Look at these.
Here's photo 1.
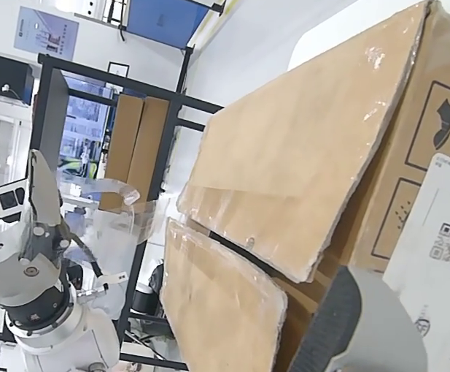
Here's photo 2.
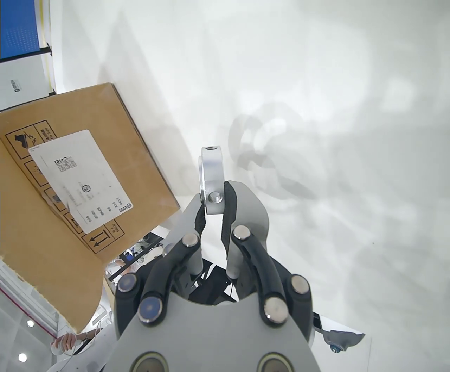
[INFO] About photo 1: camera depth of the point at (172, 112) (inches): 36.2
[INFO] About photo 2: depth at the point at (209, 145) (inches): 7.4
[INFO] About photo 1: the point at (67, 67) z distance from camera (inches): 32.7
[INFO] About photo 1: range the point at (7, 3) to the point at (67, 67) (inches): 135.2
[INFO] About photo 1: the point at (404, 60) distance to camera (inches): 6.1
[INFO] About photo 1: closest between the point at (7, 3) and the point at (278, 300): point at (278, 300)
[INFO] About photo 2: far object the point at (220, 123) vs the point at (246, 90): point at (220, 123)
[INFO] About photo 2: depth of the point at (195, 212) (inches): 4.3
